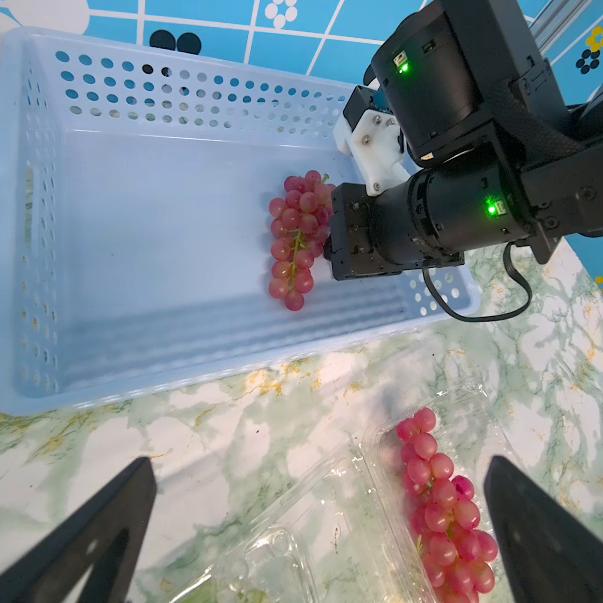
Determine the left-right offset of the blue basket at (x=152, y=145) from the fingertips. 6.3 inches to the left
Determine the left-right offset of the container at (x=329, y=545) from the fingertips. 0.5 inches to the right
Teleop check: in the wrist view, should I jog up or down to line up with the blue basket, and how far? 2.0 inches up
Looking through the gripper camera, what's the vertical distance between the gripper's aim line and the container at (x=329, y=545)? 7.7 inches down
